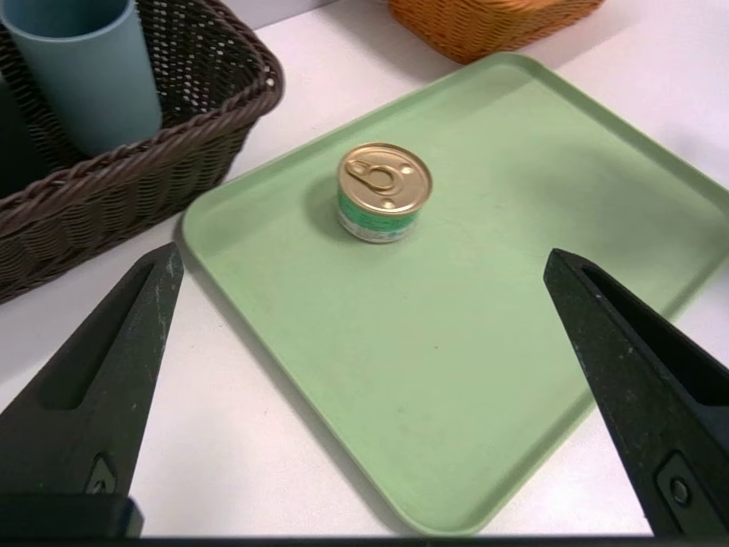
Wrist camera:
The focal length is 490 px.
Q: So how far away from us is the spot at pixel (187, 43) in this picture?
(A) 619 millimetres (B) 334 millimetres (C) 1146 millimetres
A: B
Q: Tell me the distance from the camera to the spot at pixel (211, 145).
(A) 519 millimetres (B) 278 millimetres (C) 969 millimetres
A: B
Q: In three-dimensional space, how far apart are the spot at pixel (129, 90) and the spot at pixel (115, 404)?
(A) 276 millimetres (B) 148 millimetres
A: A
